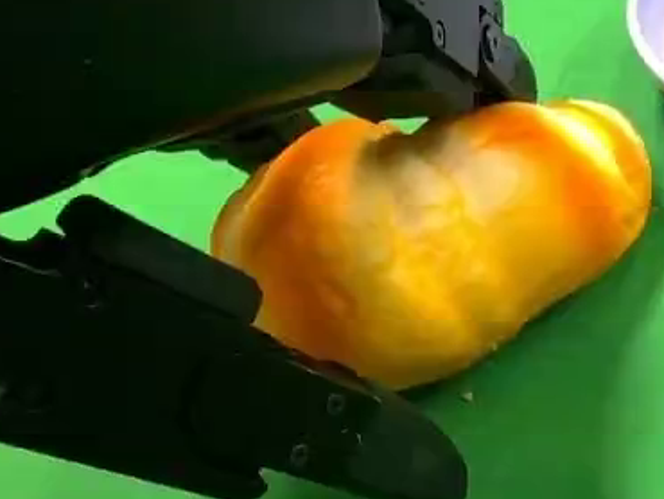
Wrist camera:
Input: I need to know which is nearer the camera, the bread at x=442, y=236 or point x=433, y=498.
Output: Point x=433, y=498.
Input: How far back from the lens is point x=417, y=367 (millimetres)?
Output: 136 mm.
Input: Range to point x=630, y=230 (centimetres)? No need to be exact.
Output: 14 cm.
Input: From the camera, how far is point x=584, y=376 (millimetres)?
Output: 136 mm.
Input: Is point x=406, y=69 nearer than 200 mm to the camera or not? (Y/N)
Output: Y.
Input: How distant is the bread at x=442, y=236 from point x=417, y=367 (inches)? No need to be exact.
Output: 1 in.
